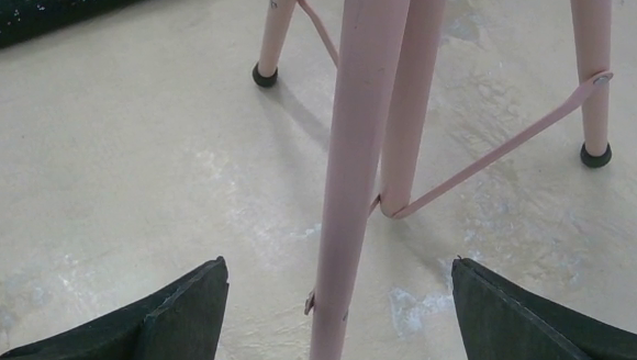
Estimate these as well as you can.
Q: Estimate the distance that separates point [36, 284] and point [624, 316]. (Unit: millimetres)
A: 392 mm.
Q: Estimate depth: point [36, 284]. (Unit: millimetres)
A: 345 mm.
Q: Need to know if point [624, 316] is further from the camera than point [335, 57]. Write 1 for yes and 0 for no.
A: 0
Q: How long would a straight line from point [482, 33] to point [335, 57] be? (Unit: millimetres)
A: 126 mm.
